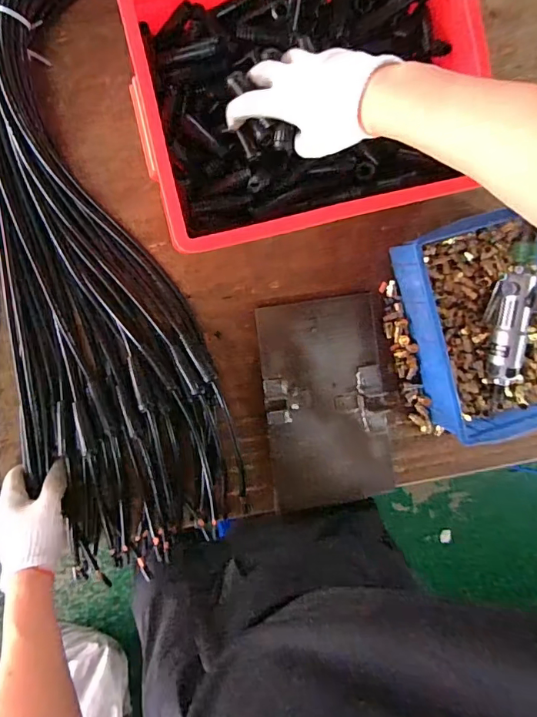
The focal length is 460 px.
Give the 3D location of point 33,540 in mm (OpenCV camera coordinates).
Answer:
(-279, 206, 535)

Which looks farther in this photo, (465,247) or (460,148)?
(465,247)

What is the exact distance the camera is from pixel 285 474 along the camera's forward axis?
2.317 ft

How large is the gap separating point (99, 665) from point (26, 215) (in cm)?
129.1

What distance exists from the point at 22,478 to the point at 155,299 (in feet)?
0.94

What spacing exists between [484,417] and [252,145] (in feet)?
1.61

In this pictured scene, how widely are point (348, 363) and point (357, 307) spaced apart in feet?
0.27

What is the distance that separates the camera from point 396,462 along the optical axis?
2.494 ft

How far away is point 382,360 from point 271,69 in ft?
1.42

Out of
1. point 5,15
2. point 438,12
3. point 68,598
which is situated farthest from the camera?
point 68,598

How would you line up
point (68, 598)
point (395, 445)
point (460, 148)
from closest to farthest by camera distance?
point (460, 148) < point (395, 445) < point (68, 598)

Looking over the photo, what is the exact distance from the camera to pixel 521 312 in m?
0.65

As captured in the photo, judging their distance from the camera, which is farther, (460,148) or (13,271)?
(13,271)

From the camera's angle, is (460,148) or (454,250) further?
(454,250)

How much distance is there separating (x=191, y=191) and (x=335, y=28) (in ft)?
0.87

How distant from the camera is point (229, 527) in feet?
2.29

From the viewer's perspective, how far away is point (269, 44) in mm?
477

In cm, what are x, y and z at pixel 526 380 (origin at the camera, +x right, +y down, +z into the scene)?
(35.1, 1.7, 71.4)

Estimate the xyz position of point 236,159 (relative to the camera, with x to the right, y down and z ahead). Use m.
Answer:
(-0.039, -0.238, 0.506)

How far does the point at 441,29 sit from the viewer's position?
0.54 meters

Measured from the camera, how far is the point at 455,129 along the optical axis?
36.5 centimetres

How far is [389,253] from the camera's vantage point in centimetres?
69.2

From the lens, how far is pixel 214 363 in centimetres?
65.3
